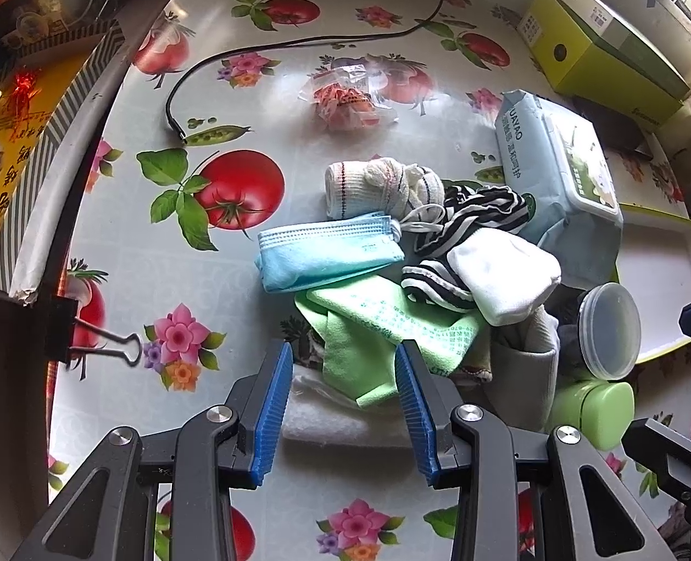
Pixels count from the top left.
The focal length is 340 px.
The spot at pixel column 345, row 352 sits 0.176 m from the camera.
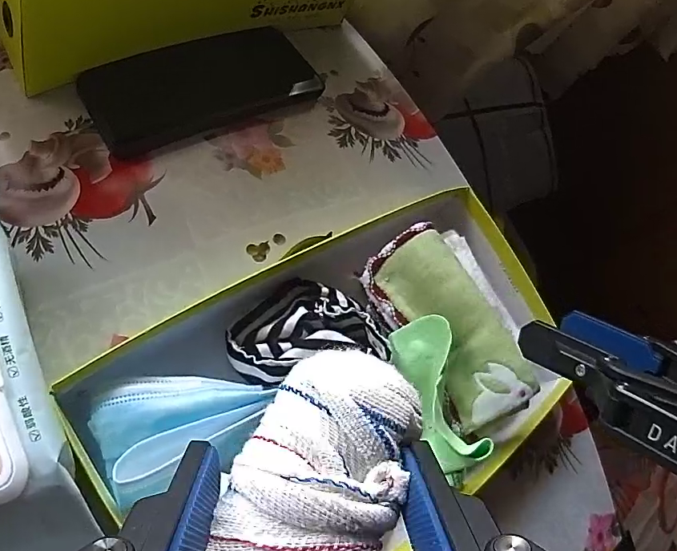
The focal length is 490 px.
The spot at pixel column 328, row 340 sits 0.238 m from the camera.
